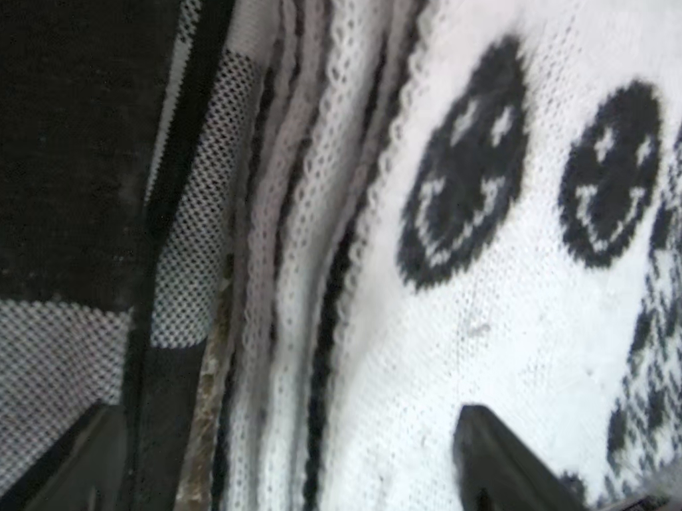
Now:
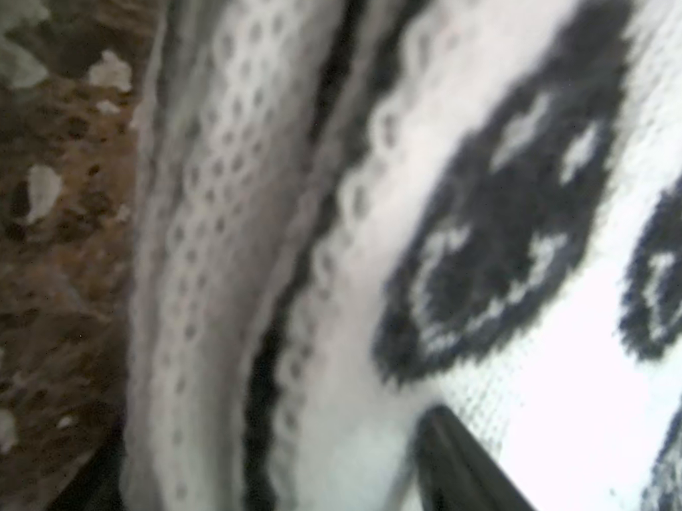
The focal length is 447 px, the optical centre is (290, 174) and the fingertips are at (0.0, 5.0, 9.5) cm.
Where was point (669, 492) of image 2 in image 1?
[659, 389]
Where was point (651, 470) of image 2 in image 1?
[627, 361]
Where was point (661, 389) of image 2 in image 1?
[617, 292]
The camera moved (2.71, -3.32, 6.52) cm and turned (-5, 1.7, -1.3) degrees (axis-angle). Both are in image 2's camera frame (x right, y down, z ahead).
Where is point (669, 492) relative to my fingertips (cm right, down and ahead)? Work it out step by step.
Same point in image 1: (659, 389)
Lens distortion: small
With the camera's turn undone = (659, 389) rotated by (5, -1.7, 1.3) degrees = (620, 346)
Disparity in y = 346 − 492 = -146 px
Pixels from centre = 346 − 174 = 172 px
Depth = (focal length × move down − pixels from centre × move ahead) / disparity = (447 × (-3.32) − 172 × 6.52) / (-146) = (-1484.04 − 1121.44) / (-146) = -2605.48 / (-146) = 17.8 cm
Right of the camera ≈ 15.2 cm
Down from the camera ≈ 11.9 cm
From the fingertips = (right, down, depth) − fingertips = (15.2, 11.9, 17.8) − (0.0, 5.0, 9.5) = (15.2, 6.9, 8.3) cm
Is that point where the fingertips would close? no
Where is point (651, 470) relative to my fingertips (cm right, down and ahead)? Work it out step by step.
Same point in image 1: (627, 361)
Lens distortion: small
With the camera's turn undone = (627, 361) rotated by (5, -1.7, 1.3) degrees = (593, 320)
Disparity in y = 320 − 470 = -150 px
Pixels from centre = 320 − 174 = 146 px
Depth = (focal length × move down − pixels from centre × move ahead) / disparity = (447 × (-3.32) − 146 × 6.52) / (-150) = (-1484.04 − 951.92) / (-150) = -2435.96 / (-150) = 16.2 cm
Right of the camera ≈ 13.2 cm
Down from the camera ≈ 10.1 cm
From the fingertips = (right, down, depth) − fingertips = (13.2, 10.1, 16.2) − (0.0, 5.0, 9.5) = (13.2, 5.1, 6.7) cm
Is that point where the fingertips would close? no
